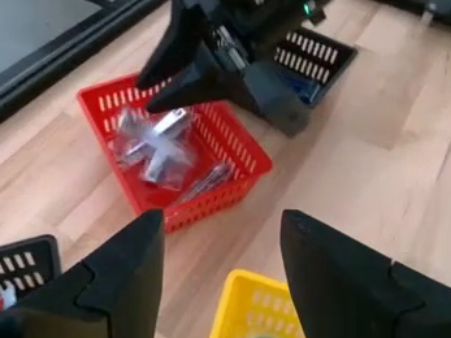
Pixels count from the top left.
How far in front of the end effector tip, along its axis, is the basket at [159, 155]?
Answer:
10.6 in
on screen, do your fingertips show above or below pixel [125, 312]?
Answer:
above
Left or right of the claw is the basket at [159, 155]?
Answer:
left
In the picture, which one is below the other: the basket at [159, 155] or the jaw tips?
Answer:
the jaw tips
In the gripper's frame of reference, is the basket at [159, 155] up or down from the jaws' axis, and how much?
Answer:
down 2.9 in
